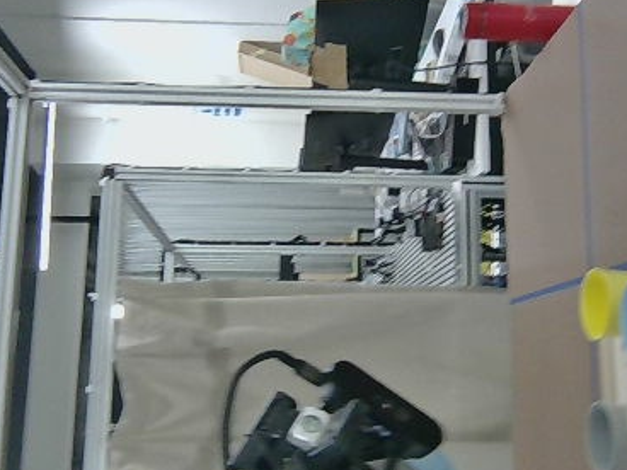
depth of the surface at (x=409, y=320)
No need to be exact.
roughly 7 feet
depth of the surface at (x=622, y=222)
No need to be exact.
roughly 3 feet
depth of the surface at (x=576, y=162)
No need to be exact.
roughly 4 feet
